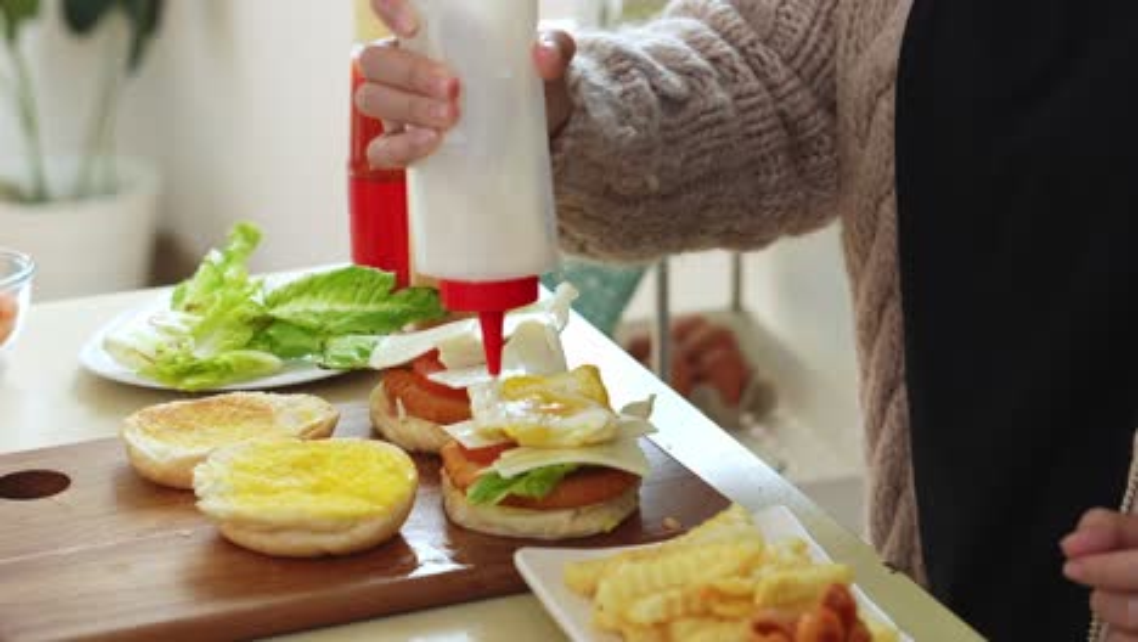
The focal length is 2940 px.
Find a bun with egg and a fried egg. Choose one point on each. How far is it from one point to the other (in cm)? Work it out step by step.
Bun with egg: at (307, 494), depth ≈ 135.8 cm
Fried egg: at (545, 409), depth ≈ 139.6 cm
Difference in the image plane ≈ 11.6 cm
Depth difference = 139.6 - 135.8 = 3.8 cm
Distance = √(difference in the image plane² + depth difference²) = √(11.6² + 3.8²) = 12.2 cm
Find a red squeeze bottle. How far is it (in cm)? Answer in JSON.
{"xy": [375, 200], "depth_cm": 165.9}
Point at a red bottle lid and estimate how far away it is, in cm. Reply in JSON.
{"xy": [489, 307], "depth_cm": 133.8}
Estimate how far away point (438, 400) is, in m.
1.472
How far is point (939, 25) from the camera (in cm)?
155.7
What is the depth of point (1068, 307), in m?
1.500
